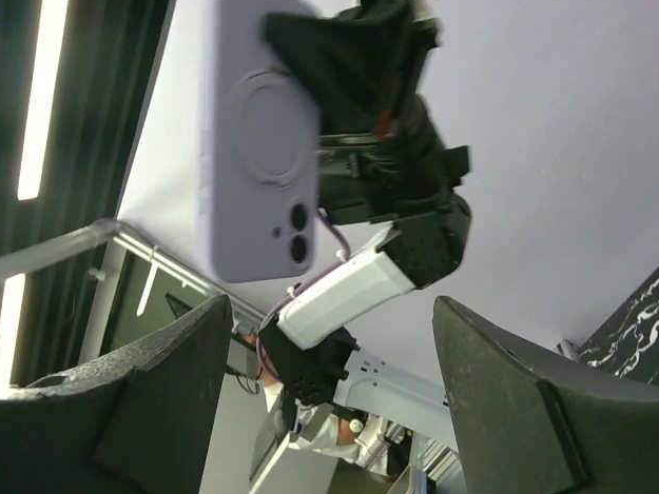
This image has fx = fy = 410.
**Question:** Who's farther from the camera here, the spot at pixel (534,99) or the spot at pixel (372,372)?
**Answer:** spot at pixel (534,99)

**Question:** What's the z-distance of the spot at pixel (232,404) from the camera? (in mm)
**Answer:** 2701

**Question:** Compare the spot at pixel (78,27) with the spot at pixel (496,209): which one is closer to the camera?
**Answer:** spot at pixel (496,209)

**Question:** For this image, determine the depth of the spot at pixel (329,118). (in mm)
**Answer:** 245

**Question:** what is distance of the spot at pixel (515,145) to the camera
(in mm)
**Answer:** 655

